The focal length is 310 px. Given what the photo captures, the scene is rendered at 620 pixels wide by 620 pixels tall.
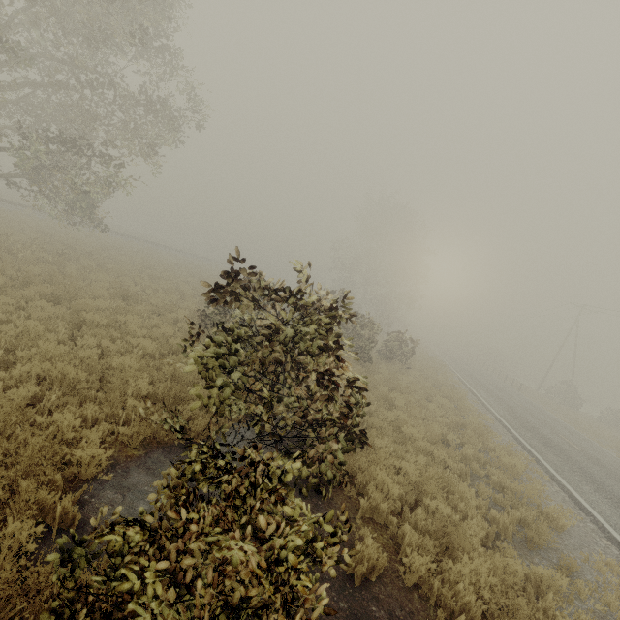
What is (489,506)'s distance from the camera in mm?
7434

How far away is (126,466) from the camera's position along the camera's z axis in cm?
486

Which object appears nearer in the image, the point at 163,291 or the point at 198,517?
the point at 198,517

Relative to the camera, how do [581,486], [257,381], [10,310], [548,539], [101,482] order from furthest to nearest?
[581,486] → [10,310] → [548,539] → [257,381] → [101,482]

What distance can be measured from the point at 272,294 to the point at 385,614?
457 cm

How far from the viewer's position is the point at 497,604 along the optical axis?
184 inches

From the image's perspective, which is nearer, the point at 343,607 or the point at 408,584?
the point at 343,607

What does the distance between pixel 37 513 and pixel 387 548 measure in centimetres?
499

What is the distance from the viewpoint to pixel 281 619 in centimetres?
214

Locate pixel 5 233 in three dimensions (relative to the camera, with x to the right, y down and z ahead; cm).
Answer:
(-1424, -355, 1448)

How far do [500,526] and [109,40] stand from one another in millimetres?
20283

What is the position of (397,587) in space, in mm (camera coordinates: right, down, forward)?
(1275, 4036, 4508)

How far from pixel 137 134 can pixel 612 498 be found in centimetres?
2388

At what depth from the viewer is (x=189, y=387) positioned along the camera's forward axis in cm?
730

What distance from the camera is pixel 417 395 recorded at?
1455 cm

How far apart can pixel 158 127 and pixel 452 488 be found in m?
19.6

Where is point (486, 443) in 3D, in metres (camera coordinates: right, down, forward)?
(6.27, 4.73, 11.00)

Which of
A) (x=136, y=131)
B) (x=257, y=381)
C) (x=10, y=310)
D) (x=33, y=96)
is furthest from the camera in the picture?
(x=33, y=96)

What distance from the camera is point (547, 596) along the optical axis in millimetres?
4738

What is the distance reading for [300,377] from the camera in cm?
592

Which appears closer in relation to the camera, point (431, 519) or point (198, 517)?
point (198, 517)

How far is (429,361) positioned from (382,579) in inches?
950

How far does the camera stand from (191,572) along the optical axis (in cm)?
213
